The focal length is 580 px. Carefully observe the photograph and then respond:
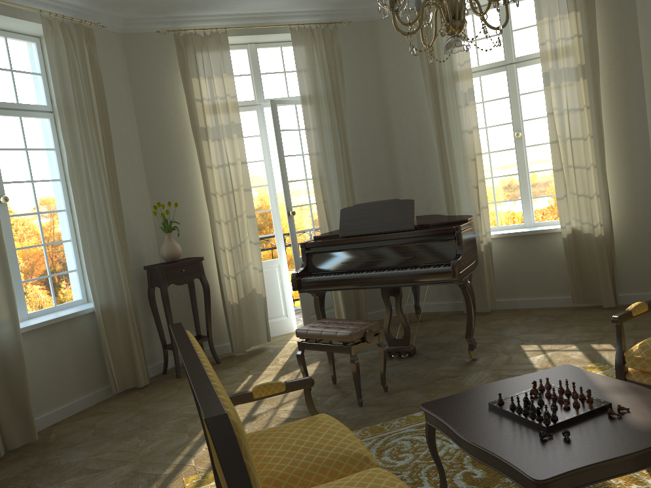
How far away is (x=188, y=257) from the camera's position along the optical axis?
622 cm

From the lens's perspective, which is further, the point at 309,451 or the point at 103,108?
the point at 103,108

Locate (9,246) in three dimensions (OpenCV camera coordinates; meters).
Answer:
(-2.70, 0.02, 4.96)

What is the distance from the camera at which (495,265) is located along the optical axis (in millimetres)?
6532

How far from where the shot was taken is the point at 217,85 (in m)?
6.08

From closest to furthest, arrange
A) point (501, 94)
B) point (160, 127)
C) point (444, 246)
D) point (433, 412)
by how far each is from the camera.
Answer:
point (433, 412)
point (444, 246)
point (160, 127)
point (501, 94)

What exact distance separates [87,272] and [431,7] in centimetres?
445

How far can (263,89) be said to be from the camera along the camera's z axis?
6.73m

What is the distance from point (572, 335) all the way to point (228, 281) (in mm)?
3400

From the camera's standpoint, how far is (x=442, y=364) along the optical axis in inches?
194

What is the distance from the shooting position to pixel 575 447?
2152 millimetres

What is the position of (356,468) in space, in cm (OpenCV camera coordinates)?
(12, 84, 217)

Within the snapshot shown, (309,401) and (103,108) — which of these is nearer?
(309,401)

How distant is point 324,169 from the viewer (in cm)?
644

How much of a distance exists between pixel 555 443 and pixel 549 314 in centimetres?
409

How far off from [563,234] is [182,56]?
4.33 m

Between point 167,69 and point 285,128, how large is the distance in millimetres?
1405

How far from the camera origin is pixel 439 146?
640 centimetres

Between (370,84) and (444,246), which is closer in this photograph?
(444,246)

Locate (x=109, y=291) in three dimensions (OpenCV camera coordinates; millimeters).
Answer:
(-1971, 433, 5301)

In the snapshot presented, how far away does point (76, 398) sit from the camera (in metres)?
5.07

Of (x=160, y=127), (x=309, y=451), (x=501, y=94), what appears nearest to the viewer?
(x=309, y=451)

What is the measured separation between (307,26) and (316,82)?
699 millimetres
